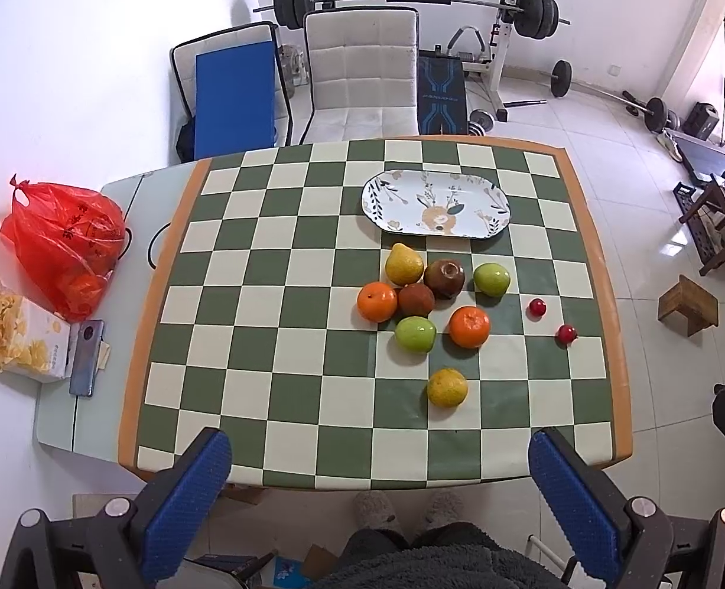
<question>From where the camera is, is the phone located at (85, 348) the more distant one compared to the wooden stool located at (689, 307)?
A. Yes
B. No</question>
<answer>B.</answer>
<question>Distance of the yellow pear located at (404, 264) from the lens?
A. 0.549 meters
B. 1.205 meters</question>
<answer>A.</answer>
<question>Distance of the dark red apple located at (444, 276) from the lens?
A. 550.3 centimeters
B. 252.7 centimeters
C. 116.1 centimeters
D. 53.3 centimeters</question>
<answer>D.</answer>
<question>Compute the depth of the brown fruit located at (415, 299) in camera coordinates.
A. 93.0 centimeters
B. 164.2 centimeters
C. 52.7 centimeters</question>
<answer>C.</answer>
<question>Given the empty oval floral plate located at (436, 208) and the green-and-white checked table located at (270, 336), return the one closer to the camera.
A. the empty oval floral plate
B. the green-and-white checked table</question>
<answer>B.</answer>
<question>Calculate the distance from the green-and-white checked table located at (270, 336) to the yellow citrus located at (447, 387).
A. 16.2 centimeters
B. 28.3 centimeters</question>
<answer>B.</answer>
